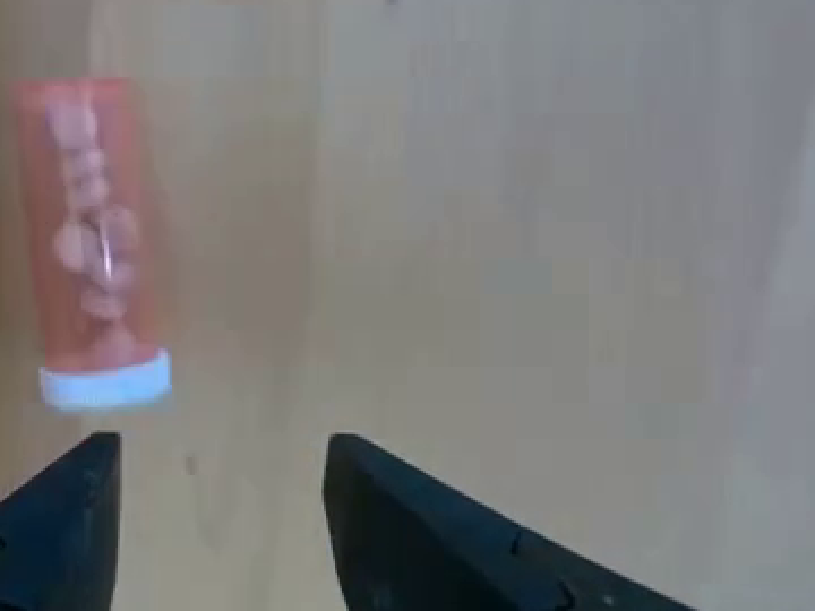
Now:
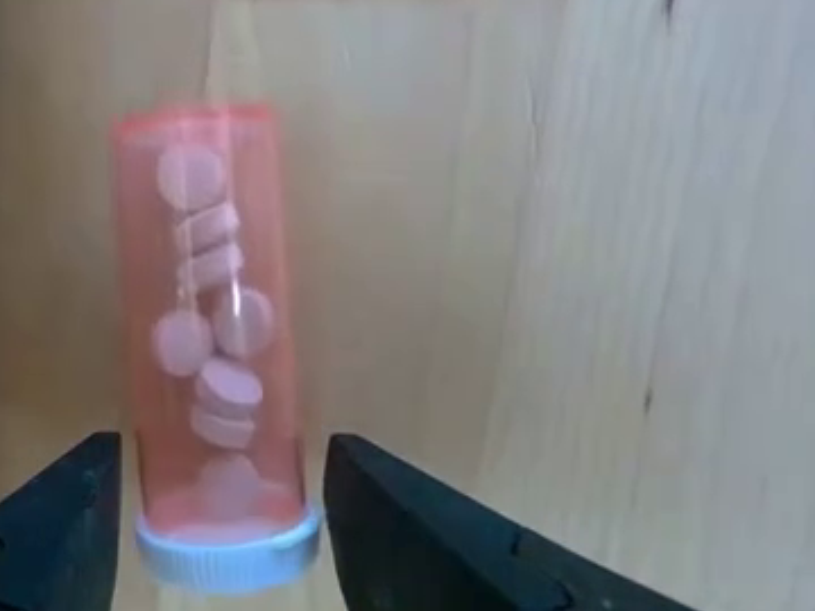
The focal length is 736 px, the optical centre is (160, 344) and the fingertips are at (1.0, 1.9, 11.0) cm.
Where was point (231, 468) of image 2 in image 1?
[112, 333]
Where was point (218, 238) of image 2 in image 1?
[94, 172]
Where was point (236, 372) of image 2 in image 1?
[117, 269]
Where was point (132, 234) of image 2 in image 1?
[32, 171]
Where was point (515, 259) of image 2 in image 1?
[303, 182]
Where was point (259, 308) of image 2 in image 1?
[126, 219]
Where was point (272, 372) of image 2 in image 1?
[139, 265]
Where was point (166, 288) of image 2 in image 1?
[60, 208]
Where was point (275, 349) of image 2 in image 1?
[139, 250]
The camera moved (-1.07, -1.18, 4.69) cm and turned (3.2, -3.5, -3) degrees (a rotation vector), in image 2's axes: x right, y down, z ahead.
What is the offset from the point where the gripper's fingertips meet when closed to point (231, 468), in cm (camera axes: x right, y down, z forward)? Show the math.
Same point in image 1: (112, 333)
Lens distortion: small
Without the rotation = (112, 333) rotated by (-3.2, 3.5, 3) degrees = (157, 373)
Disparity in y = 373 − 468 = -95 px
Pixels from centre = 373 − 344 = 29 px
Depth = (focal length × move down − pixels from centre × move ahead) / disparity = (736 × (-1.18) − 29 × 4.69) / (-95) = (-868.48 − 136.01) / (-95) = -1004.49 / (-95) = 10.6 cm
Right of the camera = (x − centre x) × depth / focal length = (231 − 160) × 10.6 / 736 = 1.0 cm
Down from the camera = (y − centre y) × depth / focal length = (468 − 344) × 10.6 / 736 = 1.8 cm
Offset = (right, down, depth) − fingertips = (1.0, 1.8, 10.6) − (1.0, 1.9, 11.0) = (0.0, -0.1, -0.4) cm
If I closed now, would that point be between the fingertips? yes
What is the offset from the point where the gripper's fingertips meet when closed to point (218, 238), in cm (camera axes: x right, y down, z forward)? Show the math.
Same point in image 1: (94, 172)
Lens distortion: small
Without the rotation = (94, 172) rotated by (-3.2, 3.5, 3) degrees = (147, 213)
Disparity in x = 147 − 218 = -71 px
Pixels from centre = 147 − 160 = -13 px
Depth = (focal length × move right − pixels from centre × move ahead) / disparity = (736 × (-1.07) − (-13) × 4.69) / (-71) = (-787.52 − (-60.97)) / (-71) = -726.55 / (-71) = 10.2 cm
Right of the camera = (x − centre x) × depth / focal length = (218 − 160) × 10.2 / 736 = 0.8 cm
Down from the camera = (y − centre y) × depth / focal length = (238 − 344) × 10.2 / 736 = -1.5 cm
Offset = (right, down, depth) − fingertips = (0.8, -1.5, 10.2) − (1.0, 1.9, 11.0) = (-0.2, -3.4, -0.8) cm
If I closed now, would that point be between the fingertips? no
